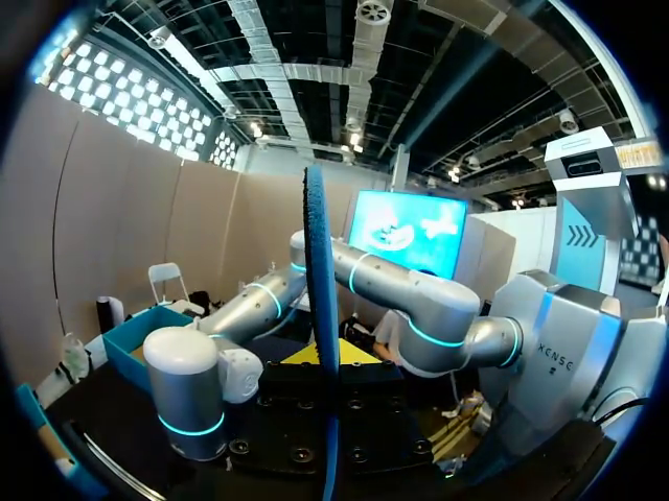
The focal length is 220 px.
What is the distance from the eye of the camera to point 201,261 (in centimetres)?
239.7

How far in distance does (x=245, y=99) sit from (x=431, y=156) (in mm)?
5577

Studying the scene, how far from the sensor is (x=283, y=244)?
8.220 ft

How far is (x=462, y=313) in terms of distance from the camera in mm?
299

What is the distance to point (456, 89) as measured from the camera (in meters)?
2.66

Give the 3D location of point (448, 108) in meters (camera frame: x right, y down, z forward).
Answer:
(2.329, -2.965, 3.250)

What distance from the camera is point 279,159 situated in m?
7.04

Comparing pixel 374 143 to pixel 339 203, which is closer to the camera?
pixel 339 203

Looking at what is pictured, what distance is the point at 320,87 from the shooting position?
4066 mm

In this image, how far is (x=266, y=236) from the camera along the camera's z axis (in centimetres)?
253.4

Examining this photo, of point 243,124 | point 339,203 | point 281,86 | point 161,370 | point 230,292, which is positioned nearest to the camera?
point 161,370

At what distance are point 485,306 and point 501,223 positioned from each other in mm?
1577

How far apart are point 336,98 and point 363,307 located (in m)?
4.83

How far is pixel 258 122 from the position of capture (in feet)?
19.18

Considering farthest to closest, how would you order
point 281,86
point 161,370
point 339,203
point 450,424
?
point 281,86 > point 339,203 > point 450,424 > point 161,370

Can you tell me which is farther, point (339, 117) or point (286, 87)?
point (339, 117)

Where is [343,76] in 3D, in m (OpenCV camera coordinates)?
(0.200, -3.428, 3.207)

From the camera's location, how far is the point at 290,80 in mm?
3552

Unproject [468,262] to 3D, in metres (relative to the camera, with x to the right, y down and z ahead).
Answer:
(1.484, 0.077, 2.091)

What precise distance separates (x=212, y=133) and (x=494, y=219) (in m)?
7.62

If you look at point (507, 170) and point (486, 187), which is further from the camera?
point (486, 187)

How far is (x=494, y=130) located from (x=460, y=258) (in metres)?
4.05

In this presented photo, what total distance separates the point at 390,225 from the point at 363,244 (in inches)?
12.90
